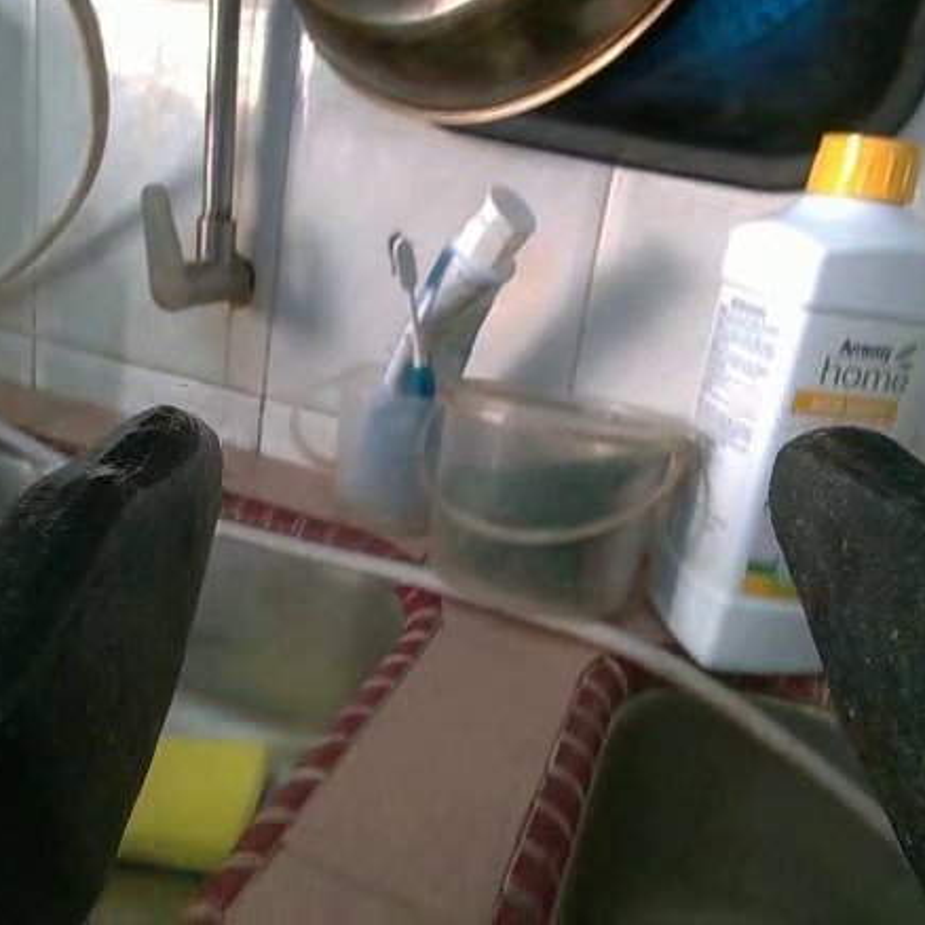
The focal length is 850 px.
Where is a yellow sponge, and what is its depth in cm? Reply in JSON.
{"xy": [197, 803], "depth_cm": 44.0}
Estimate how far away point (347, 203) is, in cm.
50.6
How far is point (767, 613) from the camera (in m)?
0.370
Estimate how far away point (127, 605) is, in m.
0.073
